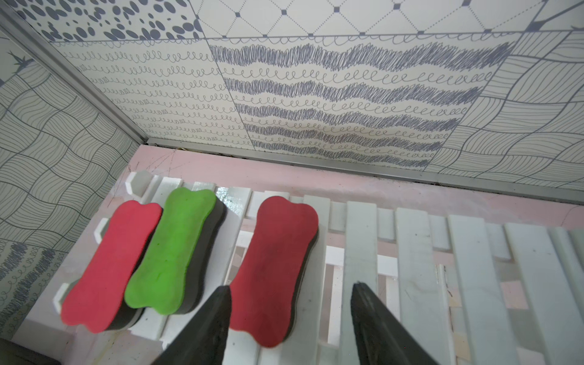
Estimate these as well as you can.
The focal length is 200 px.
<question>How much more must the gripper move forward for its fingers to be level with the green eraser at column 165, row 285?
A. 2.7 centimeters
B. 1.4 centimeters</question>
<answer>B</answer>
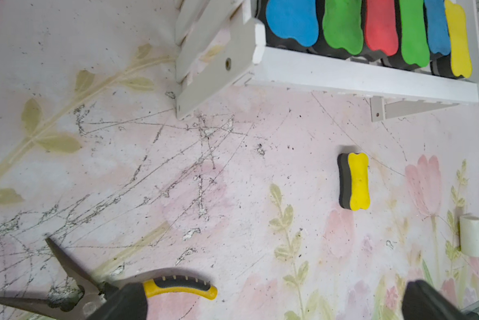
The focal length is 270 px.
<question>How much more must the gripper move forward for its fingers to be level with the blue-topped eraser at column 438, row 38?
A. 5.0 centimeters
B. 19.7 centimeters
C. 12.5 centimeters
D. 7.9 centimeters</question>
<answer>B</answer>
